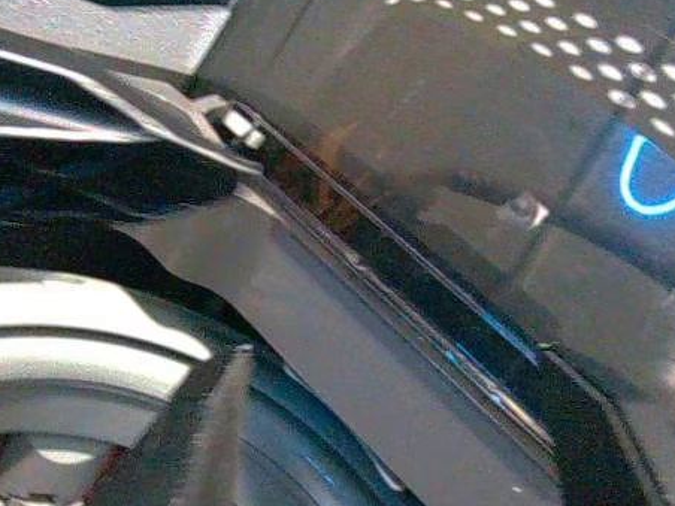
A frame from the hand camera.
Is the spot at (521, 190) farther from the camera than the spot at (359, 460), or is it the other way around?
Answer: spot at (359, 460)
Is the spot at (206, 235) farther from the camera than the spot at (453, 476), or is it the other way around?
Answer: spot at (206, 235)
Estimate the distance that separates the spot at (453, 476) and the spot at (21, 296). Measure in centimetres.
Answer: 25.0
Distance from the spot at (521, 190) to the spot at (359, 460) (centimetres)?
Answer: 17.9
Is it more than 20 cm from the camera to the spot at (359, 406)? Reply YES or NO.
Answer: YES
What depth does the camera see the spot at (21, 296) at (centimetres)?
Answer: 32.8
